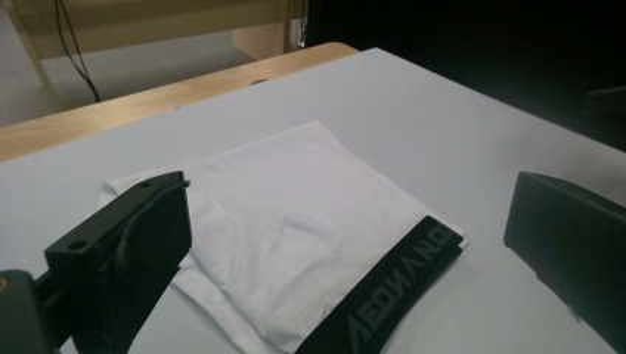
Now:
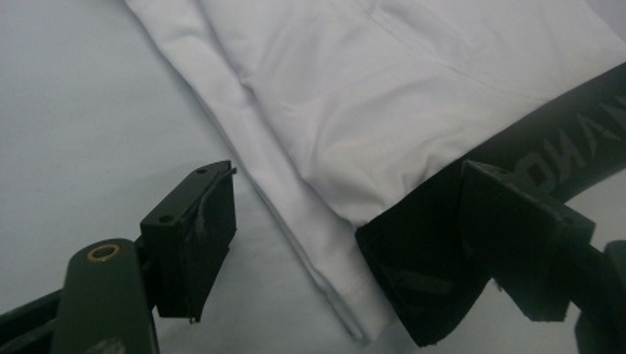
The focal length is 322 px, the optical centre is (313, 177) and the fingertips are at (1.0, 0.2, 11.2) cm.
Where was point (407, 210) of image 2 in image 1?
[316, 341]
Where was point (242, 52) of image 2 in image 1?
[218, 273]
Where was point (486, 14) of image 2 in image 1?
[346, 210]
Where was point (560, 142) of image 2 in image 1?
[393, 276]
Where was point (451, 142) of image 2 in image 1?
[336, 292]
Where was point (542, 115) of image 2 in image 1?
[382, 263]
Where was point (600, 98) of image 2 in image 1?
[411, 244]
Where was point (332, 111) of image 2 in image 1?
[272, 293]
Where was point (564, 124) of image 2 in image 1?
[394, 265]
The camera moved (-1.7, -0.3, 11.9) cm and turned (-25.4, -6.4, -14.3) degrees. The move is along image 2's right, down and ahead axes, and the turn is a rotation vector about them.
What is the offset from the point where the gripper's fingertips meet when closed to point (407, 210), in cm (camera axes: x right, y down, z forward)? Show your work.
Match in image 1: (316, 341)
Lens distortion: small
Without the rotation = (316, 341) rotated by (25.4, 6.4, 14.3) degrees = (330, 188)
Disparity in x = 330 - 407 = -77 px
Pixels from centre = 330 - 313 = 17 px
Depth = (focal length × move right - pixels from centre × move ahead) / disparity = (322 × (-1.7) - 17 × 11.9) / (-77) = (-547.4 - 202.3) / (-77) = -749.7 / (-77) = 9.7 cm
Right of the camera = (x - centre x) × depth / focal length = (407 - 313) × 9.7 / 322 = 2.8 cm
Down from the camera = (y - centre y) × depth / focal length = (210 - 177) × 9.7 / 322 = 1.0 cm
Offset = (right, down, depth) - fingertips = (2.8, 1.0, 9.7) - (1.0, 0.2, 11.2) = (1.8, 0.8, -1.5) cm
Would the fingertips close on that exact spot? yes
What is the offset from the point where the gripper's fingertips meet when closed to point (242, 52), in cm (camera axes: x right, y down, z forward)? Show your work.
Match in image 1: (218, 273)
Lens distortion: small
Without the rotation = (218, 273) rotated by (25.4, 6.4, 14.3) degrees = (255, 107)
Disparity in y = 107 - 52 = 55 px
Pixels from centre = 107 - 177 = -70 px
Depth = (focal length × move down - pixels from centre × move ahead) / disparity = (322 × (-0.3) - (-70) × 11.9) / 55 = (-96.6 - (-833)) / 55 = 736.4 / 55 = 13.4 cm
Right of the camera = (x - centre x) × depth / focal length = (242 - 313) × 13.4 / 322 = -3.0 cm
Down from the camera = (y - centre y) × depth / focal length = (52 - 177) × 13.4 / 322 = -5.2 cm
Offset = (right, down, depth) - fingertips = (-3.0, -5.2, 13.4) - (1.0, 0.2, 11.2) = (-4.0, -5.4, 2.2) cm
Would the fingertips close on that exact spot? no
